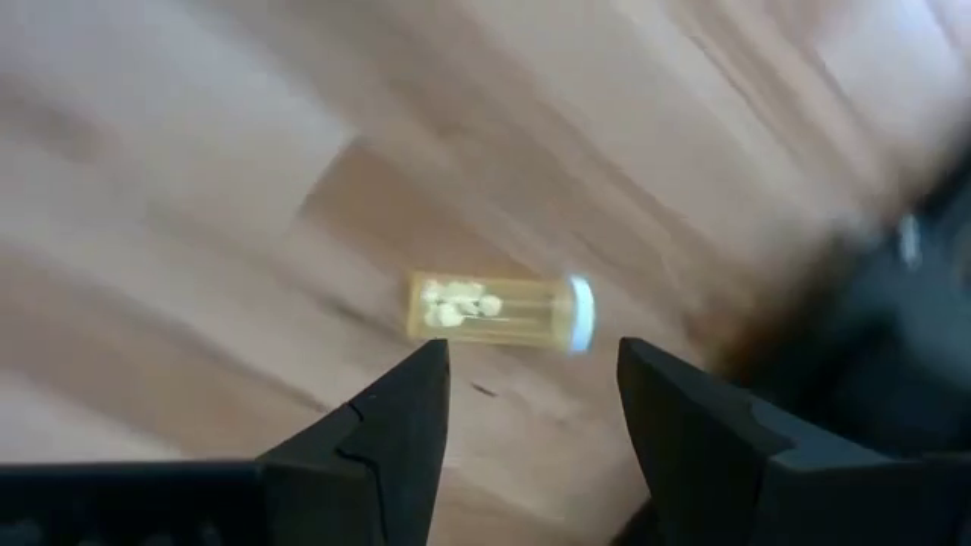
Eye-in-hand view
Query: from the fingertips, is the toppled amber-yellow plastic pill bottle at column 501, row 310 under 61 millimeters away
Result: no
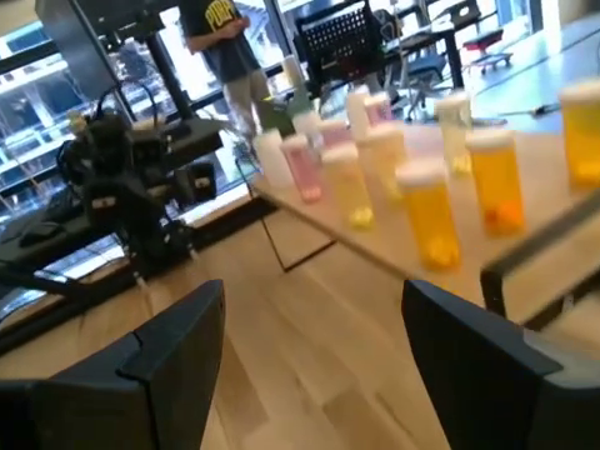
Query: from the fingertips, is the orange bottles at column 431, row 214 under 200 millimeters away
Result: yes
